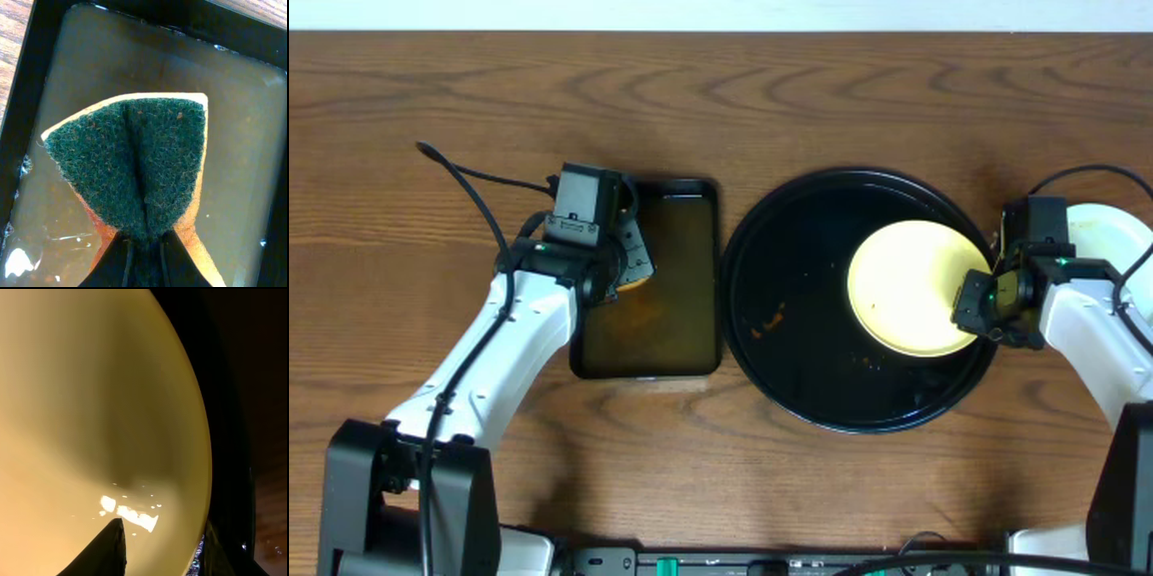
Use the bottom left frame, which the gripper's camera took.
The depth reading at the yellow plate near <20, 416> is 114 millimetres.
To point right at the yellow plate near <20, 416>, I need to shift 59 millimetres left and 33 millimetres up.
